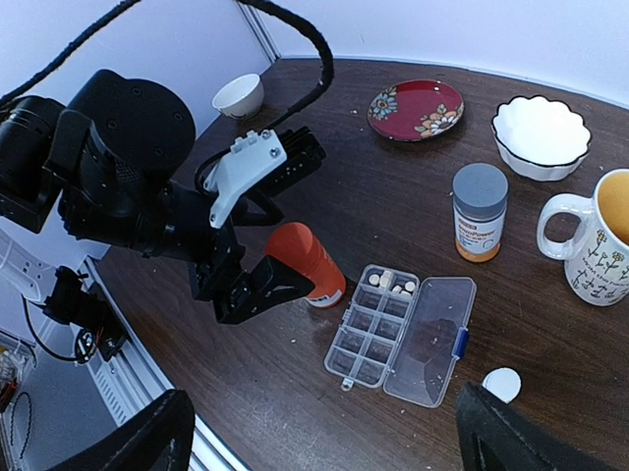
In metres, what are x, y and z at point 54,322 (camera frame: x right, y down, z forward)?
(-0.610, 0.206, 0.581)

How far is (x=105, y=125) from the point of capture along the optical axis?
0.420ft

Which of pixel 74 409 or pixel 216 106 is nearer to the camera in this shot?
pixel 74 409

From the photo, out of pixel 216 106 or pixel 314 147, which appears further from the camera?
pixel 216 106

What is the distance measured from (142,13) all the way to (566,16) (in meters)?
0.818

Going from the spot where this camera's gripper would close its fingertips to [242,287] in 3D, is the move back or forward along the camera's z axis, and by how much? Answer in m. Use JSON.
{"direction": "forward", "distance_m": 0.146}

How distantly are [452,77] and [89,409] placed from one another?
0.872m

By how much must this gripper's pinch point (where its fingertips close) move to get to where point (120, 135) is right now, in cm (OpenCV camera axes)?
(-9.5, -10.0, 4.1)

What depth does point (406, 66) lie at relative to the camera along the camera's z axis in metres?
0.593

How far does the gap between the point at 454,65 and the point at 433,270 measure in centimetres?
44.6

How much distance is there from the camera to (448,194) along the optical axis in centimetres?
40.5

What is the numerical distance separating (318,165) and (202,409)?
13.19 inches

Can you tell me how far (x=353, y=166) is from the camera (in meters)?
0.491

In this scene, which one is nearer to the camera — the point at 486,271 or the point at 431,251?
the point at 486,271

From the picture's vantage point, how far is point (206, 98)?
76.6 cm

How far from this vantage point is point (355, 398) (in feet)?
1.036

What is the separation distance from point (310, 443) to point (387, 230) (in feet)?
0.877

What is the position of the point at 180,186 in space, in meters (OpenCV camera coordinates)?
(-0.102, -0.034, 0.230)

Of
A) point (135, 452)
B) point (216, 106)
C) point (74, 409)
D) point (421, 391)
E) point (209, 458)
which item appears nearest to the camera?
point (135, 452)

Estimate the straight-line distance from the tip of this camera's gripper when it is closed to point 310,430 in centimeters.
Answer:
26.9

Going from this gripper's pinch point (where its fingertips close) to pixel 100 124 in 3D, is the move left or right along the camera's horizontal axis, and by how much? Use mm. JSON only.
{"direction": "left", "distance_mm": 103}

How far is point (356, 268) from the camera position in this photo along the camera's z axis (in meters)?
0.400

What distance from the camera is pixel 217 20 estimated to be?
0.699 m

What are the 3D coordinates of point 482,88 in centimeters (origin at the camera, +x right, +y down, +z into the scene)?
(27.7, -24.6, 48.6)

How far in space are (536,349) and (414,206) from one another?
230 millimetres

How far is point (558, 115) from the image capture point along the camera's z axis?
36.2cm

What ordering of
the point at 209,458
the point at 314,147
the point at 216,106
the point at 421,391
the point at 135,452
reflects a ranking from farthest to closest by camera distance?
1. the point at 216,106
2. the point at 209,458
3. the point at 421,391
4. the point at 314,147
5. the point at 135,452
